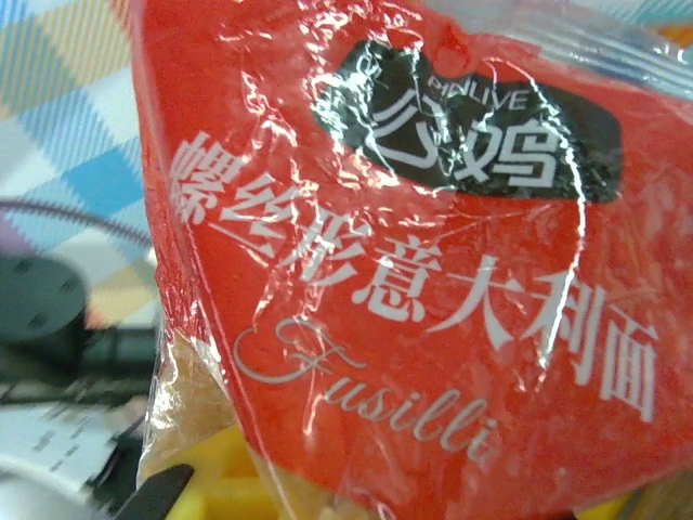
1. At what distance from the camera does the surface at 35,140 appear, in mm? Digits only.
539
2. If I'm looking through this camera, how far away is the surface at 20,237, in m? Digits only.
0.582
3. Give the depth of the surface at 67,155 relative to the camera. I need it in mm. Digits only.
572
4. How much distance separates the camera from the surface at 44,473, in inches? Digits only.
16.9
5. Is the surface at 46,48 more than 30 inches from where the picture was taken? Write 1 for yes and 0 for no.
0
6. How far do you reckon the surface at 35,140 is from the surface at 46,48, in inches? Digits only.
4.4
